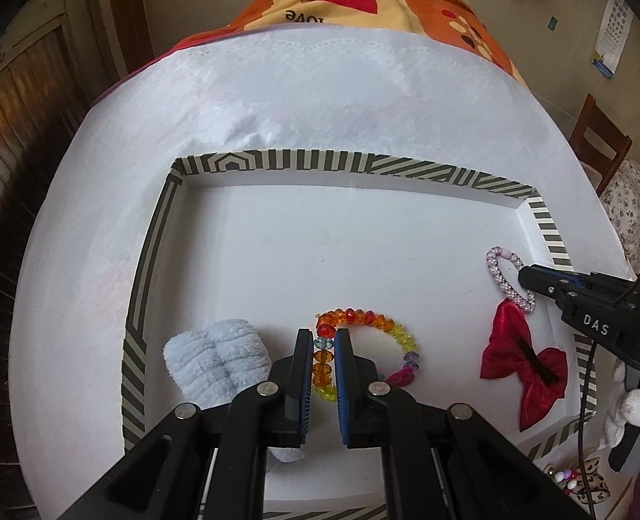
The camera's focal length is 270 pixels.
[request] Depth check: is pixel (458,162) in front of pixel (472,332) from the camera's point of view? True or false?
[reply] False
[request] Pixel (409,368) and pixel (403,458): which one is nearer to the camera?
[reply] Pixel (403,458)
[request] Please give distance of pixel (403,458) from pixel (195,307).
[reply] ~14.8 centimeters
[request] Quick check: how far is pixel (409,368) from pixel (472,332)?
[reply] ~6.0 centimeters
